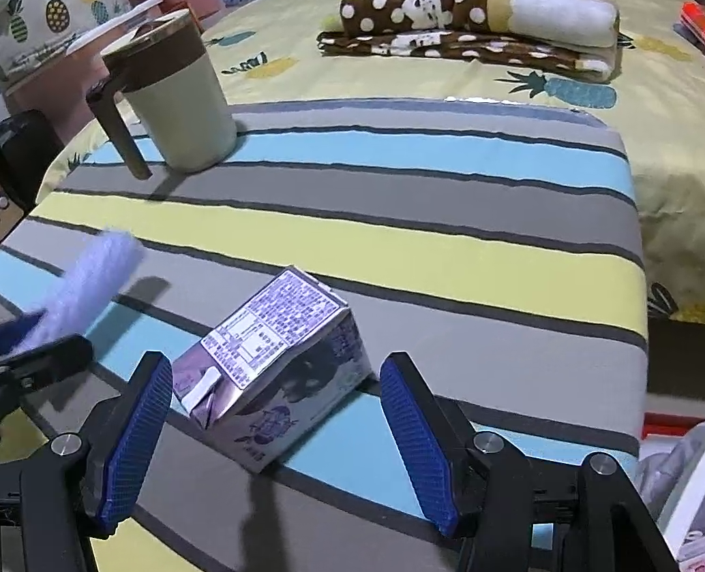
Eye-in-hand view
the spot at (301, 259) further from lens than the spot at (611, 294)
yep
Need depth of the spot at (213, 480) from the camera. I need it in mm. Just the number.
165
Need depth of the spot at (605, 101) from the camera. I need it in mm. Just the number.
417
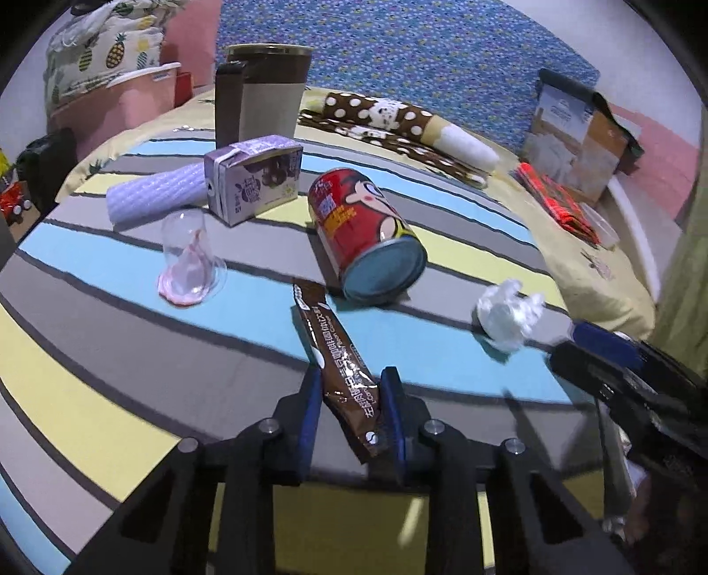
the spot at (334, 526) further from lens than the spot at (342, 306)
nope
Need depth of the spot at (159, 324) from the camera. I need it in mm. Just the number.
122
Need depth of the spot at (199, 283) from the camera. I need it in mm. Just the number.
138
